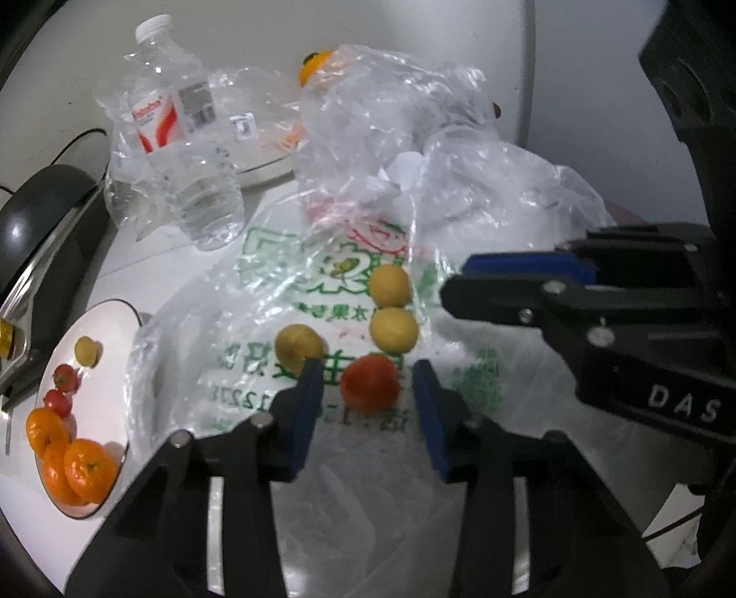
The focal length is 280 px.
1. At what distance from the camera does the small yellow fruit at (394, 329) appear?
about 5.4 in
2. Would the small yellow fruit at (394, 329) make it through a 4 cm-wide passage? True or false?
true
